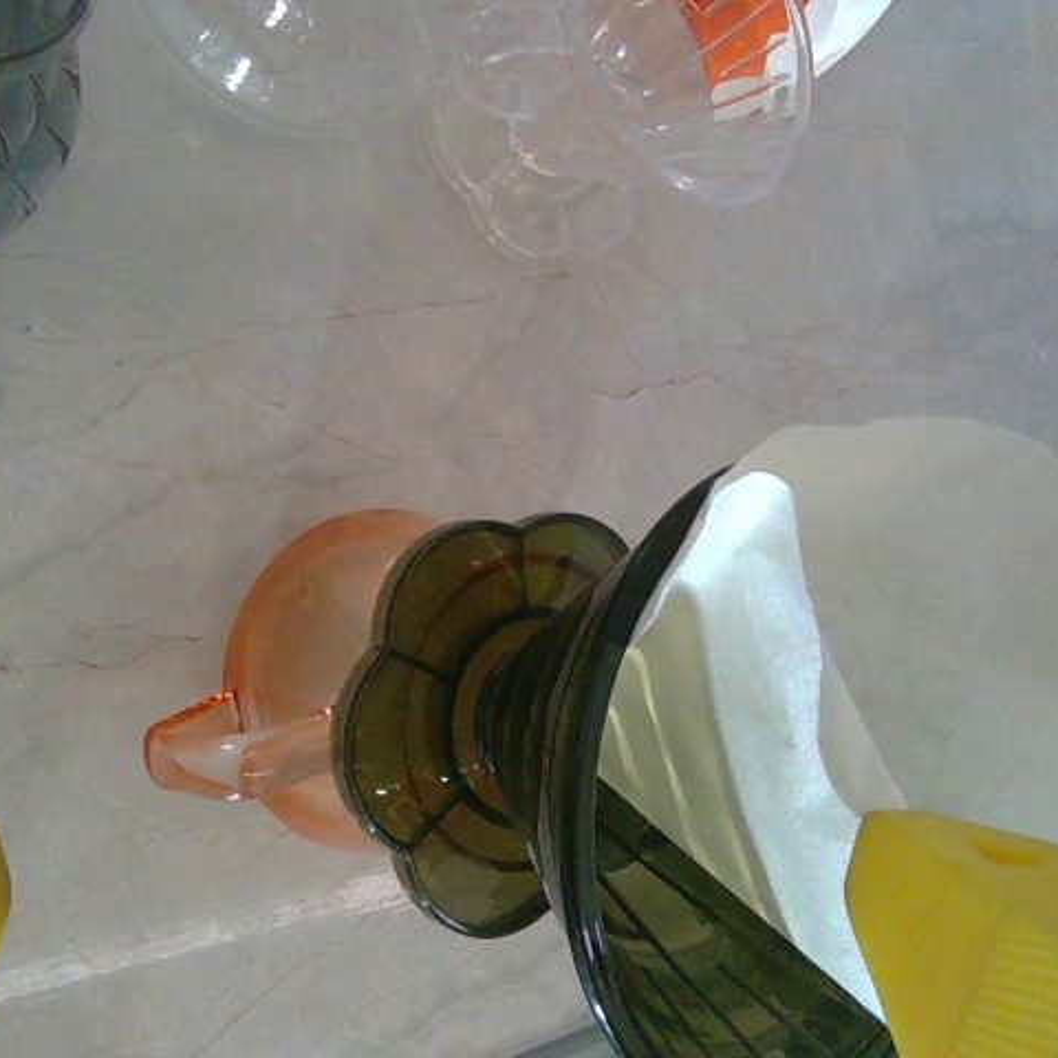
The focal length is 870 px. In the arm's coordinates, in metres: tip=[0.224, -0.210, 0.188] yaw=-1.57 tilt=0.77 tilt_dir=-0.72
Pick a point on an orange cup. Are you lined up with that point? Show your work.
Orange cup: at (289, 640)
Where the gripper would land if lowered vertically: (86, 716)
Offset right in the image ≈ 0.052 m
Offset up in the image ≈ 0.020 m
Image right, in the arm's axes = (cos(yaw), sin(yaw)) = (cos(-1.57), sin(-1.57)) = (0.001, -1.000)
Image up, in the arm's axes = (-sin(yaw), cos(yaw)) = (1.000, 0.001)
Move = offset right · image right + offset up · image up = 0.052 · (0.001, -1.000) + 0.020 · (1.000, 0.001) = (0.020, -0.052) m
Target = tip + move = (0.224, -0.210) + (0.020, -0.052) = (0.244, -0.262) m
Length of the move = √(0.020² + (-0.052)²) = 0.056 m
Lined up (within 0.02 m)? 0.056 ≥ 0.02, so no
